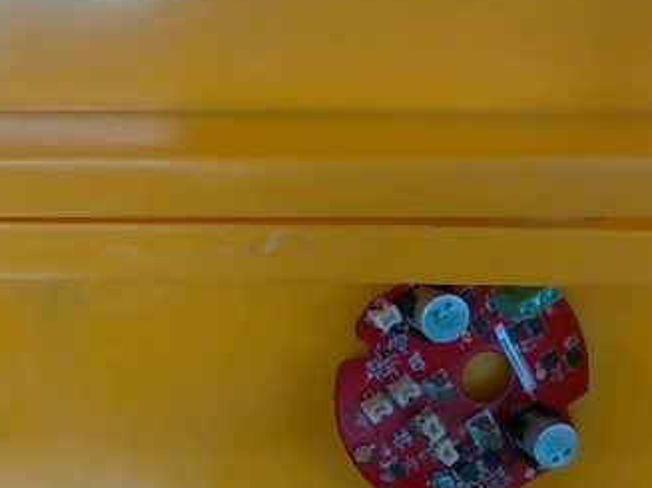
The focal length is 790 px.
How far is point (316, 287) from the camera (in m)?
0.264
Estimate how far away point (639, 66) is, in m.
0.243
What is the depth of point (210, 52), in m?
0.240
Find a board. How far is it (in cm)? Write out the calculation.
Position in the image: (463, 399)
Opposite edges: (333, 399), (573, 403)
Apparent span = sqrt((573 - 333)**2 + (403 - 399)**2) = 240 px
Real span ~ 8.7 cm
Distance = focal length * real span / apparent span = 790 * 8.7 / 240 = 28.6 cm
